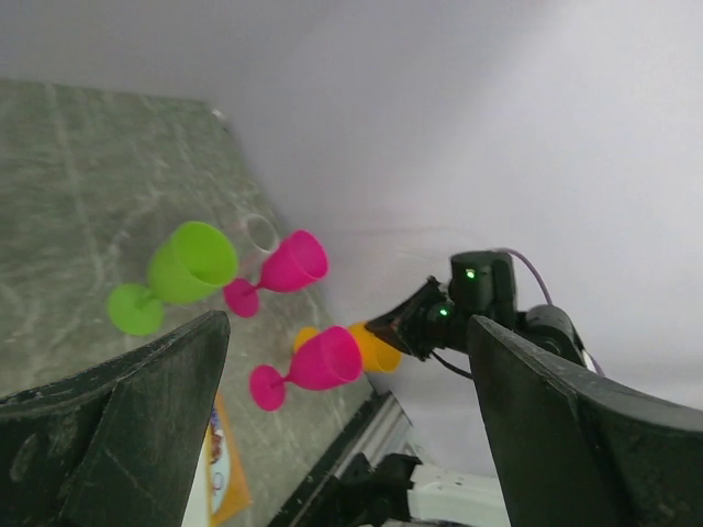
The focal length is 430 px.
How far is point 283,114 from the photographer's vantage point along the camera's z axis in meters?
0.89

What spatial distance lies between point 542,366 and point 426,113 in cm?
73.4

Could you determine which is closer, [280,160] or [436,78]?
[436,78]

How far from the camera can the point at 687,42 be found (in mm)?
604

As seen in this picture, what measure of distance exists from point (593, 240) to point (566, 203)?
0.250 ft

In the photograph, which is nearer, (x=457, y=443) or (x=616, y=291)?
(x=616, y=291)

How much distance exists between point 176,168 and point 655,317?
2.764ft

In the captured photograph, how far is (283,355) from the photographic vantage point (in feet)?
2.45

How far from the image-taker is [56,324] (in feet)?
1.60

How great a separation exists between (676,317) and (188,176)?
0.85m

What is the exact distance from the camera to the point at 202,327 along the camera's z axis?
124 millimetres

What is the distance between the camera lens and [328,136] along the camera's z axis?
85.4 centimetres

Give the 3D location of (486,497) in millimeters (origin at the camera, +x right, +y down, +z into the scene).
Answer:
(178, 304, 560)

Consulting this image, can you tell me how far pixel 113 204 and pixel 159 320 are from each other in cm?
18.3

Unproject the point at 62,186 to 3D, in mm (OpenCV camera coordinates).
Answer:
(-385, -107, 567)

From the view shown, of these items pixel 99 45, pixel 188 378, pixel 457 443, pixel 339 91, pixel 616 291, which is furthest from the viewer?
pixel 457 443

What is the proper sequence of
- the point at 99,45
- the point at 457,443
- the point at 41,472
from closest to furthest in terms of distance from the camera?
the point at 41,472 → the point at 99,45 → the point at 457,443

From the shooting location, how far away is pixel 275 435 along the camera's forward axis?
655 mm

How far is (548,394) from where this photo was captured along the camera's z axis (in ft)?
0.29

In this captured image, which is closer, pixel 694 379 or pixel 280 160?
pixel 694 379

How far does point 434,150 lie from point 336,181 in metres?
0.21

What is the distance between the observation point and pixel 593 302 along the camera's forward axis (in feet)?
2.37

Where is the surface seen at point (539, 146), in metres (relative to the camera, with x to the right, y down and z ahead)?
(0.311, -0.197, 0.702)
